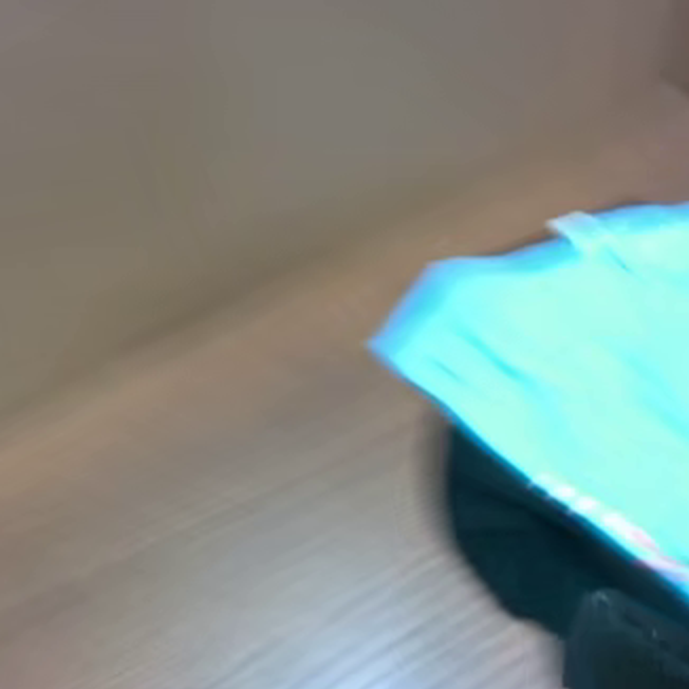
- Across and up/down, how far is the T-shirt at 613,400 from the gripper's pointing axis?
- 0.223 m to the right; 0.117 m down
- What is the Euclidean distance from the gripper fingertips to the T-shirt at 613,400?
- 0.397 m
